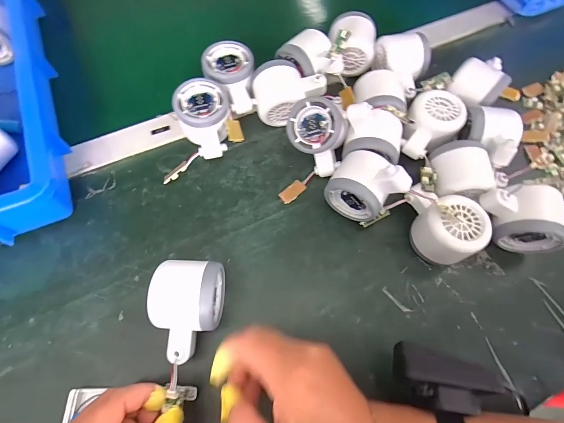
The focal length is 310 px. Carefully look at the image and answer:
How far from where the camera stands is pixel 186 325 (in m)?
0.263

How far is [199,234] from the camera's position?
334mm

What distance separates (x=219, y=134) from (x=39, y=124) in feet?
0.552

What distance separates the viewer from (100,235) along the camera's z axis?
32.8cm

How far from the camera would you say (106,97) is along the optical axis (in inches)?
19.52

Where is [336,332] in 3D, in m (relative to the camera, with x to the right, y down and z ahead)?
(0.052, 0.116, 0.297)

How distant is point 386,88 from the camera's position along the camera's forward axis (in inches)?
13.71

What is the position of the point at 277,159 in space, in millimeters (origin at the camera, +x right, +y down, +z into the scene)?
(-5, -63, 371)

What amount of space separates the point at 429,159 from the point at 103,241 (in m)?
0.360

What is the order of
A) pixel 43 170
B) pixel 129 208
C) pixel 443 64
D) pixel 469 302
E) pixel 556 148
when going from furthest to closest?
pixel 443 64, pixel 556 148, pixel 129 208, pixel 469 302, pixel 43 170

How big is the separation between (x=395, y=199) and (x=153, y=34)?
1.673ft

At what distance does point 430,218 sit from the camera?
0.295 m

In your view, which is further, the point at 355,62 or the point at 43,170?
the point at 355,62

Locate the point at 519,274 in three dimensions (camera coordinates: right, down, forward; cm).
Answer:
(24.9, 6.6, 32.4)

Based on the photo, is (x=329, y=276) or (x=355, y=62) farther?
(x=355, y=62)

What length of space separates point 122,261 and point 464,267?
1.164ft

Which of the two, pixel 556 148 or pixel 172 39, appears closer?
pixel 556 148

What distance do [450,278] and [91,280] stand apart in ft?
1.191

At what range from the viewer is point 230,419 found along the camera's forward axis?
21.0 cm

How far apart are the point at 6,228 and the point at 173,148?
0.177m

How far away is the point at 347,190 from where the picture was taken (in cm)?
31.3

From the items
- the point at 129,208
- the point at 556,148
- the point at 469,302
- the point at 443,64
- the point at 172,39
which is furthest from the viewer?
the point at 172,39

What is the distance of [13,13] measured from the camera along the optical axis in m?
0.344
